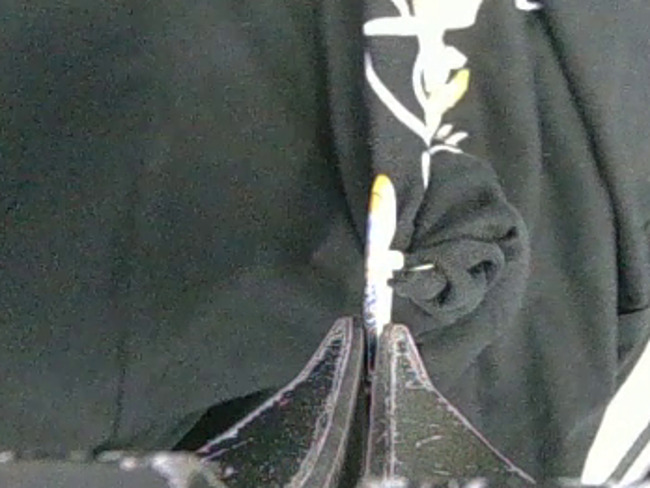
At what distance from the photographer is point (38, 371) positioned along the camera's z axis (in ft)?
0.705

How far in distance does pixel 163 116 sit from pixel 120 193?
2.6cm

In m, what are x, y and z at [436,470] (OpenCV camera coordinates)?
(0.012, 0.024, 0.076)

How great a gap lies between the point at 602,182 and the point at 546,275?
44 millimetres

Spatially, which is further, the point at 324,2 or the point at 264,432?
the point at 324,2

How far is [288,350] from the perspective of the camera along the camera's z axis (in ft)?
0.779

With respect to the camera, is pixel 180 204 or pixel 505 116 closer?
pixel 180 204

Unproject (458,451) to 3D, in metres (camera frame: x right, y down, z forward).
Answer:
(0.015, 0.024, 0.082)

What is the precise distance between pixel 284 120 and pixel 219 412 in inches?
3.79

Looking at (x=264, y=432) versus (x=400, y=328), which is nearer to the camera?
(x=264, y=432)

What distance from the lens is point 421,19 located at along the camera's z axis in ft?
0.760

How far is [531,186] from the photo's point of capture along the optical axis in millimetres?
266

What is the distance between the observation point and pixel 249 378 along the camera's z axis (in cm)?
23.4

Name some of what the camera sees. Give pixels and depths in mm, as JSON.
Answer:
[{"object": "brooch", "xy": [381, 240], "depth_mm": 145}]

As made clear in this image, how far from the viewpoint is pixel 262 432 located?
0.295 ft

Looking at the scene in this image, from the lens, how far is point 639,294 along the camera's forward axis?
1.018ft

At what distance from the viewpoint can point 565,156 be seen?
10.80 inches

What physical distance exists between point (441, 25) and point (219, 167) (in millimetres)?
88
